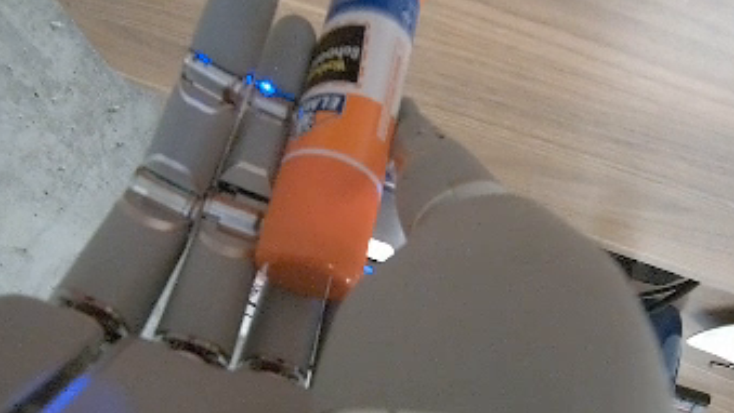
**Question:** Tell me the distance between the point at x=113, y=37 and the point at x=59, y=87. (in centimetres)
**Answer:** distance from the point at x=113, y=37 to the point at x=59, y=87 is roughly 7.3 centimetres

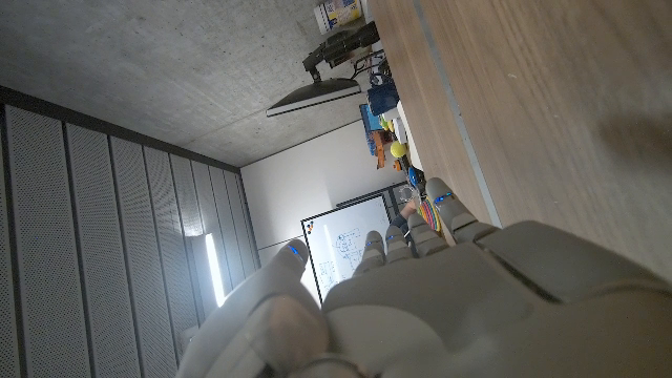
**Question:** Tell me the distance between the point at x=291, y=194 and the point at x=67, y=312. (in centimetres)
**Answer:** distance from the point at x=291, y=194 to the point at x=67, y=312 is roughly 171.3 centimetres

